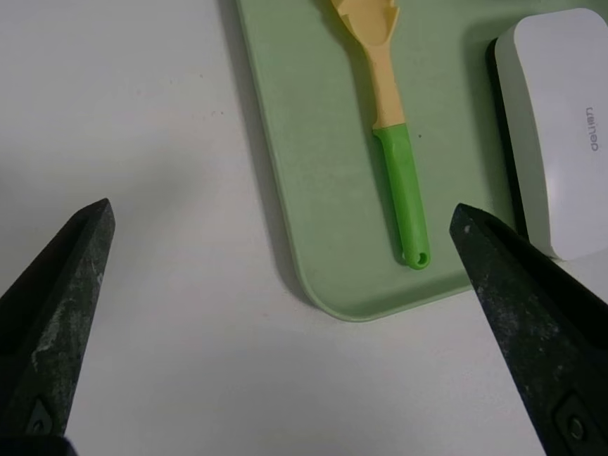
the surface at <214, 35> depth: 22 cm.
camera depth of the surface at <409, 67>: 25 cm.
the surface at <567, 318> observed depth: 9 cm.
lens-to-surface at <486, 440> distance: 28 cm.
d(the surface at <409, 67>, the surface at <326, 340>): 15 cm.
